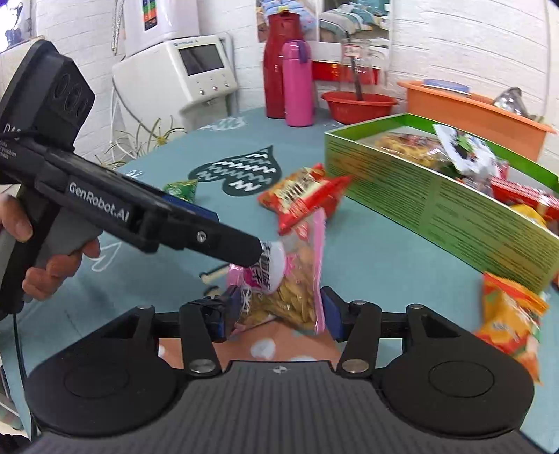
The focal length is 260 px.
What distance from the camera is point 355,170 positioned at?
0.858ft

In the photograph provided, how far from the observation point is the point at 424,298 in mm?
172

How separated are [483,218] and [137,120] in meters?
0.99

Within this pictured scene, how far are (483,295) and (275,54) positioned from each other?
0.64 meters

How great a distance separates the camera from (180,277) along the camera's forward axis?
209 millimetres

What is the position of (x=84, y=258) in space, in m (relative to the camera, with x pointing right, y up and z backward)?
(-0.225, -0.036, -0.235)

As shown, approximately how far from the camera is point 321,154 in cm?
39.7

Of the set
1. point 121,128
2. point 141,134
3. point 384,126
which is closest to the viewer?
point 384,126

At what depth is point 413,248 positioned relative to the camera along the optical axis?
216 millimetres

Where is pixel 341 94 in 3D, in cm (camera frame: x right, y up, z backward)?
(14.9, 32.6, -57.1)

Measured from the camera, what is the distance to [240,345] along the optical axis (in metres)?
0.16

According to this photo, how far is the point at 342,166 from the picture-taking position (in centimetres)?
27.4

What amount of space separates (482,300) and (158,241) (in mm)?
227

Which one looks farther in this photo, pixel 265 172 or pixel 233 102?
pixel 233 102

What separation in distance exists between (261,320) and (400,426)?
5.55 inches

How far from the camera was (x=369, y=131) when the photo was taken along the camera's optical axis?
32.2cm

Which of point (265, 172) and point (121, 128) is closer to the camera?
point (265, 172)

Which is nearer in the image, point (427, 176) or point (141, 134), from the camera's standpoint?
point (427, 176)

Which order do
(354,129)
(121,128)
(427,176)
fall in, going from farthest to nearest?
(121,128) → (354,129) → (427,176)

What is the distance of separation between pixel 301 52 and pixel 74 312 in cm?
54.8

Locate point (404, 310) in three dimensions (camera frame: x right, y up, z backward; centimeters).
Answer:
(8.8, -6.0, -16.6)

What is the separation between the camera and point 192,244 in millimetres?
108

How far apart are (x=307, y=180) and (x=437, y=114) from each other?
0.30 meters
